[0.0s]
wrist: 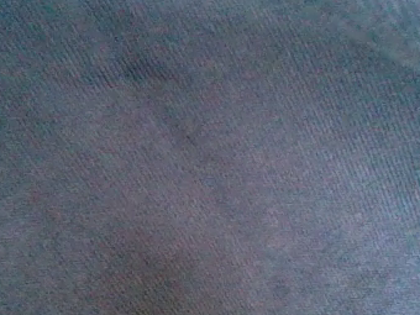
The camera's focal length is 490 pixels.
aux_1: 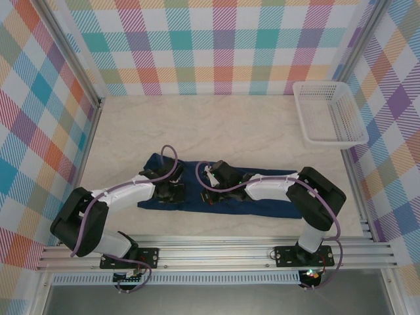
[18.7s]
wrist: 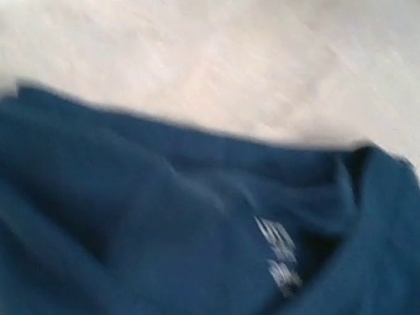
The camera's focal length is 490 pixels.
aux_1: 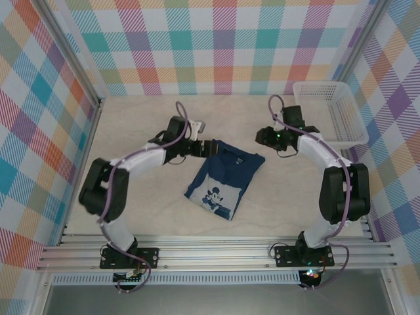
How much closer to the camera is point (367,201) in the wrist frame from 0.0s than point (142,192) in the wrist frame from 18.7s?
9.6 centimeters
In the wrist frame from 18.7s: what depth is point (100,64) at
roughly 23.0 centimeters
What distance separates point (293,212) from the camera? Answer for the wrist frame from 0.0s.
roughly 8.7 centimeters
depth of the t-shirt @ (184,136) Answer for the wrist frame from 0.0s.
roughly 8.6 centimeters
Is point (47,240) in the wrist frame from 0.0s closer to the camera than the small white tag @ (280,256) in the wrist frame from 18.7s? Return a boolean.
true
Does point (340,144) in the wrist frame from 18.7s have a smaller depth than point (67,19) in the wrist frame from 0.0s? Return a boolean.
false
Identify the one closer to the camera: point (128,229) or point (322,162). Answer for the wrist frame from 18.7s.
point (128,229)
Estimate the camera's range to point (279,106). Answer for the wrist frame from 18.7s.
roughly 29.0 centimeters
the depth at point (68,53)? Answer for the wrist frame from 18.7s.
roughly 22.2 centimeters
